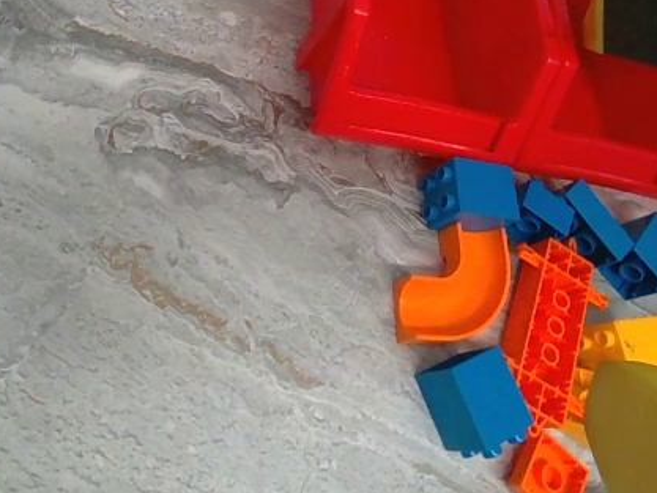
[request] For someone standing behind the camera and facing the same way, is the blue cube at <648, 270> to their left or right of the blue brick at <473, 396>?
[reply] right
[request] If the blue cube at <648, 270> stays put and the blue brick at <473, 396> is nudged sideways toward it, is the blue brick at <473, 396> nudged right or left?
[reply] right
